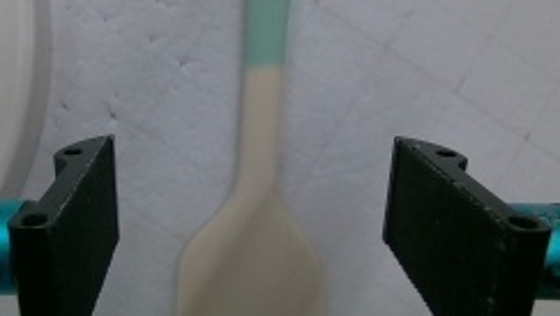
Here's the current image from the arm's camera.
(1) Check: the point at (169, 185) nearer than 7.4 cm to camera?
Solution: No.
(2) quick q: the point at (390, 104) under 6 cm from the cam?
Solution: No.
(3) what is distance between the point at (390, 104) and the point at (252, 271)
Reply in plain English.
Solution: approx 6.2 cm
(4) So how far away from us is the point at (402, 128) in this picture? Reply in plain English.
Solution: Depth: 15.0 cm.
